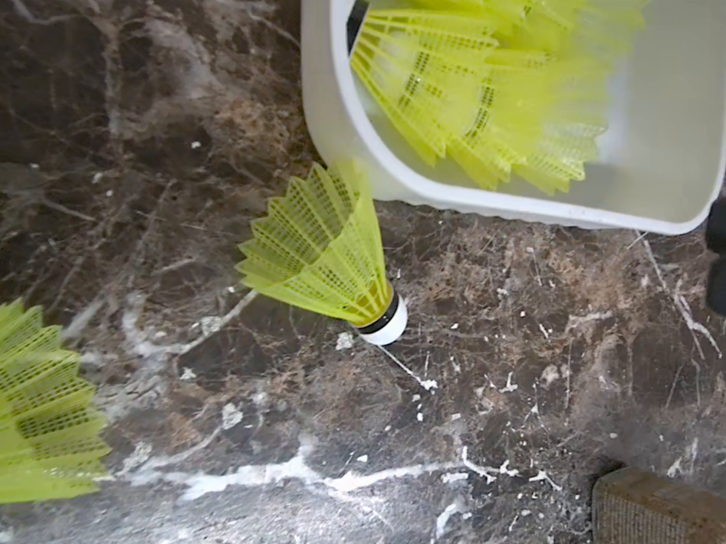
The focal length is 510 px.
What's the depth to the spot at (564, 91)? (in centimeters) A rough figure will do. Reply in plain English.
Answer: Close to 25 centimeters.
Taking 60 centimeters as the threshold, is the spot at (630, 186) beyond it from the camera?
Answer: No
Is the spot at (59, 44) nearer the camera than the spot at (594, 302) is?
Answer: Yes
